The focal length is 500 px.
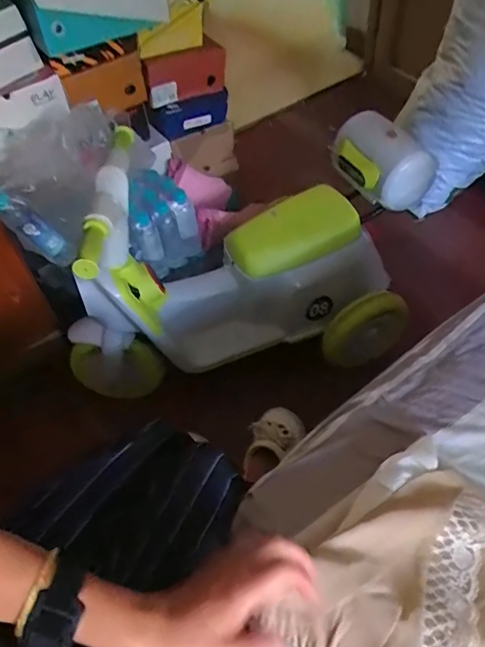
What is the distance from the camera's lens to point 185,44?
1.183m

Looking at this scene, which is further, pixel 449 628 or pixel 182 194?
pixel 182 194

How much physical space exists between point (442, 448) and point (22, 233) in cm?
79.3

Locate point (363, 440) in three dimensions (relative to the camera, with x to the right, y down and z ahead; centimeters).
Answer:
(13.7, 13.2, 56.2)

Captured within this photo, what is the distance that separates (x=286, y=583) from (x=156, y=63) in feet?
3.716

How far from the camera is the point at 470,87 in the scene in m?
1.325

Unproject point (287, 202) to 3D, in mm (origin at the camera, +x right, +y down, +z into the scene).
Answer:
(100, -268, 1105)

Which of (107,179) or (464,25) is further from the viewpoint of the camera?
(464,25)

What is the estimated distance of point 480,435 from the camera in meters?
0.552

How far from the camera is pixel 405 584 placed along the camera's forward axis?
454mm

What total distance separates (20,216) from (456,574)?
84.5 centimetres

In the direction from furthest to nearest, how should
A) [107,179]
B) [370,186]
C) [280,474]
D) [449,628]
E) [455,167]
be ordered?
1. [455,167]
2. [370,186]
3. [107,179]
4. [280,474]
5. [449,628]

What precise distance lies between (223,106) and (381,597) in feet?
4.139

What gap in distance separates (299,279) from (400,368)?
0.423m

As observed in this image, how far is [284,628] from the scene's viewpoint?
43.4 cm

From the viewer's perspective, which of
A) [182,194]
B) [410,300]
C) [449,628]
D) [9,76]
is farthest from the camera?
[410,300]

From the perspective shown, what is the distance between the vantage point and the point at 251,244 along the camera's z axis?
3.557 feet

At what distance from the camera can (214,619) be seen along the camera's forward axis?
0.379m

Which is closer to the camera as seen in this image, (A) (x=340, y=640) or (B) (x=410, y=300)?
(A) (x=340, y=640)

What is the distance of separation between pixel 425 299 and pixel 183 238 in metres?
0.913

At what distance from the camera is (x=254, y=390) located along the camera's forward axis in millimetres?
1161

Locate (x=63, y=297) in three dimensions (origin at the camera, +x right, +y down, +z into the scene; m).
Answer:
(-0.473, -0.068, 1.314)

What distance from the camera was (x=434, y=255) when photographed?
1.629 metres
